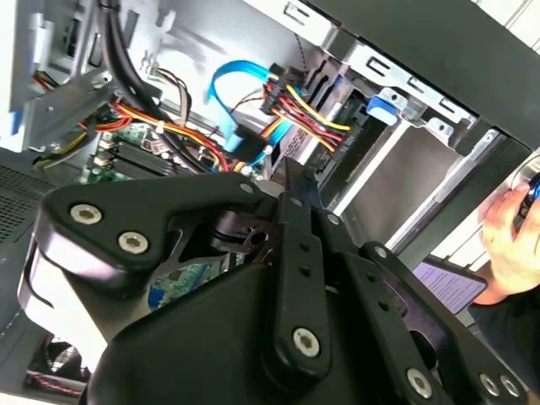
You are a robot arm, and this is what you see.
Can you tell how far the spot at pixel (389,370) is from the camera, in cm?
Somewhere near 7cm.
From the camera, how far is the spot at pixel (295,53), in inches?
12in.
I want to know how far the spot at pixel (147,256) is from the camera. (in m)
Estimated at 0.07m.
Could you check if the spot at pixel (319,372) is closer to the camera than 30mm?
Nope
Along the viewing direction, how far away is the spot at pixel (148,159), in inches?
Looks like 13in.
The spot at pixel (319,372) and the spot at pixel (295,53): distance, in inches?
Somewhere around 12in.
